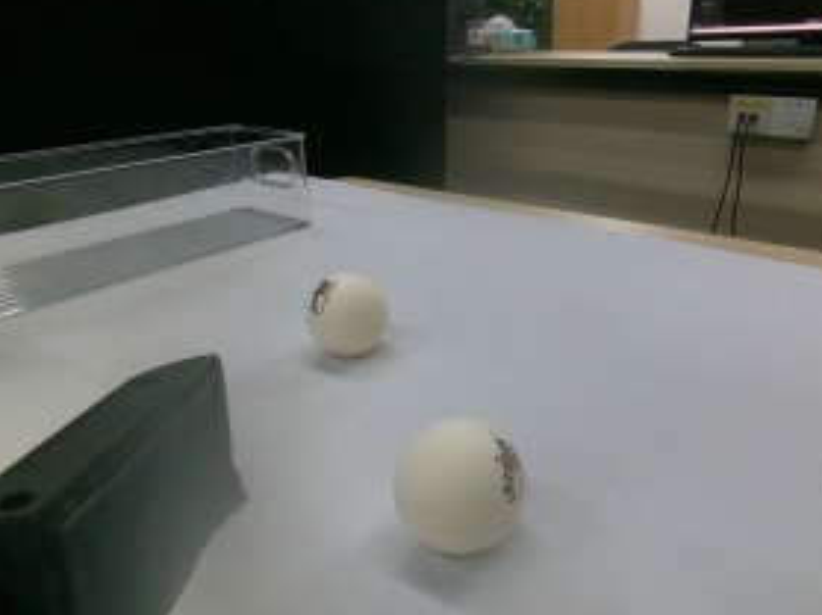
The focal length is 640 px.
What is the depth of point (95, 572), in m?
0.059
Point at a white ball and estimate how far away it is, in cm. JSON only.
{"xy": [346, 316], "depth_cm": 29.3}
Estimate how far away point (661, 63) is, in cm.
143.4
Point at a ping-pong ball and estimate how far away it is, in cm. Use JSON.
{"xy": [458, 469], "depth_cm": 17.7}
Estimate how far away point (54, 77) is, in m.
0.787
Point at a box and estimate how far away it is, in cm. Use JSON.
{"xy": [19, 230], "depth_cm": 35.1}
